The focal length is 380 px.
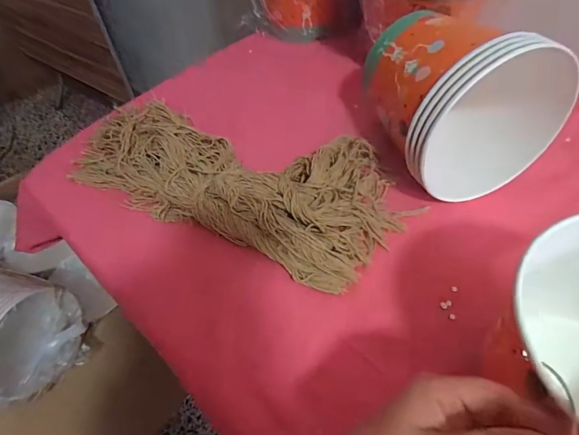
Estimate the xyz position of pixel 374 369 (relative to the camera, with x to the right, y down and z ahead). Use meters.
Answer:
(0.071, 0.127, 0.320)

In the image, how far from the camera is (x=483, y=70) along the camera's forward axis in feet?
1.085

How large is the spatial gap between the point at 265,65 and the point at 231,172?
35.7 cm

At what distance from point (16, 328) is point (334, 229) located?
0.468m

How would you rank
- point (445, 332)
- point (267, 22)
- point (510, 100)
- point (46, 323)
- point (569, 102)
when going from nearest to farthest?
point (445, 332)
point (569, 102)
point (510, 100)
point (46, 323)
point (267, 22)

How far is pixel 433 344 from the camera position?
13.04 inches

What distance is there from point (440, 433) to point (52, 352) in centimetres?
55.8

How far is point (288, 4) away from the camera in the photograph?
0.611 m

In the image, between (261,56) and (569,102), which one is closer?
(569,102)

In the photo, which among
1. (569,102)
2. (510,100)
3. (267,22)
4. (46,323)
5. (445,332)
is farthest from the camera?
(267,22)

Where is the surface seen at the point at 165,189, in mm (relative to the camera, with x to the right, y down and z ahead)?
(-136, -30, 420)

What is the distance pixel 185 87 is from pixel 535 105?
19.51 inches

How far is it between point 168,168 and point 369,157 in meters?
0.230

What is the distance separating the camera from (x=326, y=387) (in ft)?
1.036

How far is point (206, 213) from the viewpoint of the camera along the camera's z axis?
1.327 ft

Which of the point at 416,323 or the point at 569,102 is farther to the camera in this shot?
the point at 569,102

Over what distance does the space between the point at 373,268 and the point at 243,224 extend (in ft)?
0.447

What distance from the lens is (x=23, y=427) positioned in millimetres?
668

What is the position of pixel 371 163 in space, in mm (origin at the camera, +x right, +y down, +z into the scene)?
(96, -62, 450)

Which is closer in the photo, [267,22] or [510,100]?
[510,100]

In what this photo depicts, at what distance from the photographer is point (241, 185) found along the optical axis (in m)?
0.410

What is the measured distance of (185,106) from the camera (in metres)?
0.634

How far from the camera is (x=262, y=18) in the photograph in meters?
0.673
